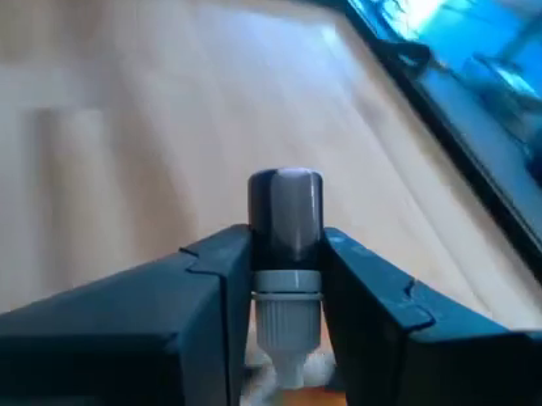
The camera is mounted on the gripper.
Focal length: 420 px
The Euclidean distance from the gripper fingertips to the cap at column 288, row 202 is 0.013 meters.
